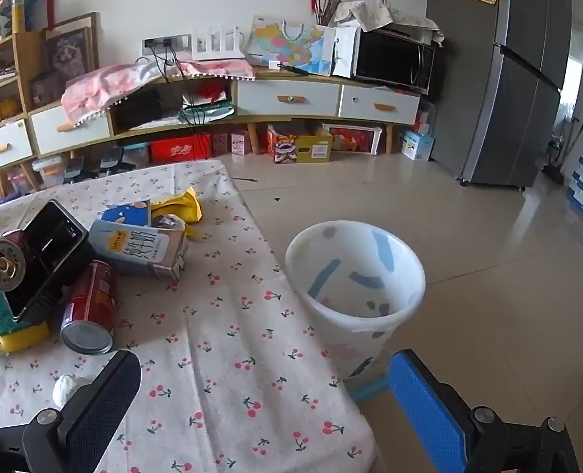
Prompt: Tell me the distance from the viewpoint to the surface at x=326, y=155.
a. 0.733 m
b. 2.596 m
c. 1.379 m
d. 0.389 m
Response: c. 1.379 m

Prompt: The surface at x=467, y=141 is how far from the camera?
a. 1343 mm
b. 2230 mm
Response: a. 1343 mm

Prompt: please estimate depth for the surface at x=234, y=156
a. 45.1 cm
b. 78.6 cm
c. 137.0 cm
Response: c. 137.0 cm

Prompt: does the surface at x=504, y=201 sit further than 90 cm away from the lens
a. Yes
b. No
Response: a. Yes

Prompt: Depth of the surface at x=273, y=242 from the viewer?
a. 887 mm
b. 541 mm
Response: a. 887 mm

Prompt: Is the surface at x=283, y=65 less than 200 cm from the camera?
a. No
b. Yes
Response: b. Yes

